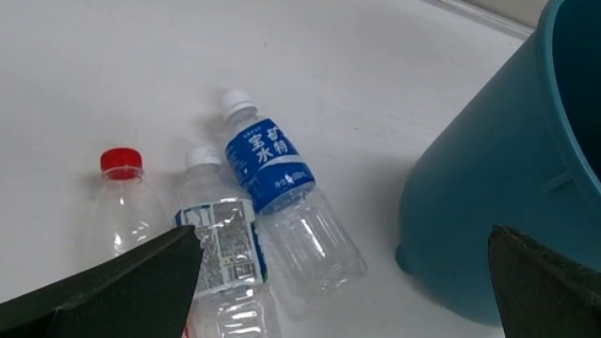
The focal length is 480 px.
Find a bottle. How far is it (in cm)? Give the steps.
Position in the image: (301, 230)
Edges: (221, 99), (335, 289)
Span in pixels = sqrt((335 - 221)**2 + (289 - 99)**2) = 222 px
Real span ~ 20.4 cm
Depth = focal length * real span / span in pixels = 480 * 20.4 / 222 = 44.1 cm
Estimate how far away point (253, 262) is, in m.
0.377
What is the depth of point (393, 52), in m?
0.599
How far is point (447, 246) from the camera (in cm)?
39.3
